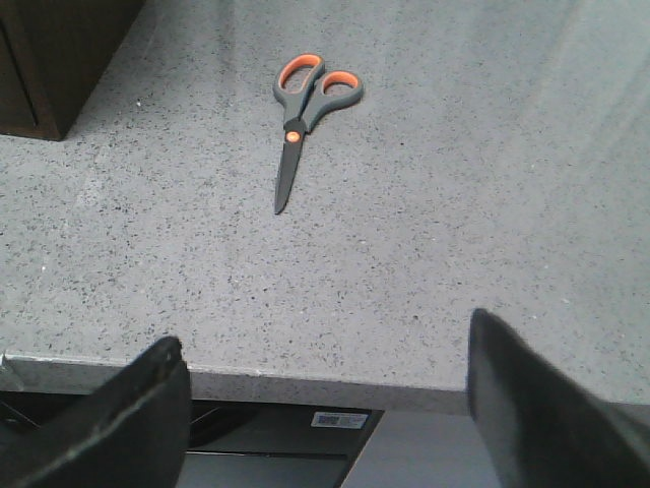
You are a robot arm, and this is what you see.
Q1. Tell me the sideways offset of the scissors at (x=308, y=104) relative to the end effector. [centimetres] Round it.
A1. The arm's lateral step to align the jaws with the scissors at (x=308, y=104) is 2 cm left.

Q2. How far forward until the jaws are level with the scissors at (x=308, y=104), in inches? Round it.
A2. Looking down the gripper's axis, the fingertips are behind the scissors at (x=308, y=104) by 14 in.

